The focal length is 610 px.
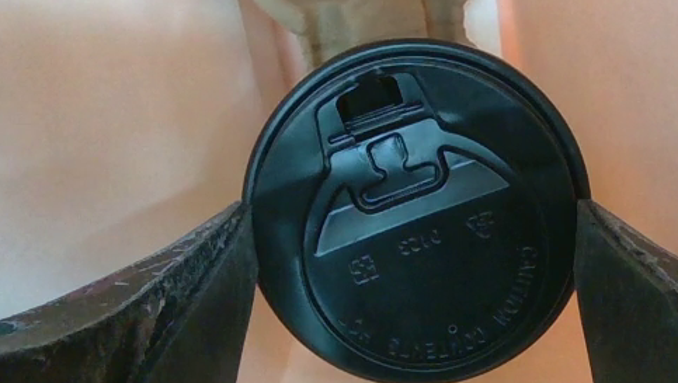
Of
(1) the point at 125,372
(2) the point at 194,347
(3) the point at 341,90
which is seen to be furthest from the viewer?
(3) the point at 341,90

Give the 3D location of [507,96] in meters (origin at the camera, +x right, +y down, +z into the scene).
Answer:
(0.038, -0.021, 0.132)

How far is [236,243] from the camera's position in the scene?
0.452 ft

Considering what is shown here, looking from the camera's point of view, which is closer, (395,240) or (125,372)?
(125,372)

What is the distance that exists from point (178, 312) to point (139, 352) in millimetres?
13

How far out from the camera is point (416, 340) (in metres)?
0.15

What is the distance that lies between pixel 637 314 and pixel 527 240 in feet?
0.12

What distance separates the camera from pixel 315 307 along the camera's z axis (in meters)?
0.15

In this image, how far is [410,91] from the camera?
13.5 cm

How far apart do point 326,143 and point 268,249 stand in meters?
0.03

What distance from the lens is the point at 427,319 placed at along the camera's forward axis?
14.5 centimetres

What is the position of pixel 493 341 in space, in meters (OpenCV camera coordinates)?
(0.036, 0.035, 0.141)

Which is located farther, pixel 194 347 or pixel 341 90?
pixel 341 90

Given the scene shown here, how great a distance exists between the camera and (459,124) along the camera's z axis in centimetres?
13.5

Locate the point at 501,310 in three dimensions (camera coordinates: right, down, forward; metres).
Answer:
(0.038, 0.028, 0.140)

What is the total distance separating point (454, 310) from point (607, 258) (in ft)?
0.12

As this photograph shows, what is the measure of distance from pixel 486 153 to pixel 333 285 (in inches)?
1.86

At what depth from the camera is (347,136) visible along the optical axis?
5.50 inches

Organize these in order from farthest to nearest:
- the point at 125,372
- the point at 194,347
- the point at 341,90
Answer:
the point at 341,90, the point at 194,347, the point at 125,372

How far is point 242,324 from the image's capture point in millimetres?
144

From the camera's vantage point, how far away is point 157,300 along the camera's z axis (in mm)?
102
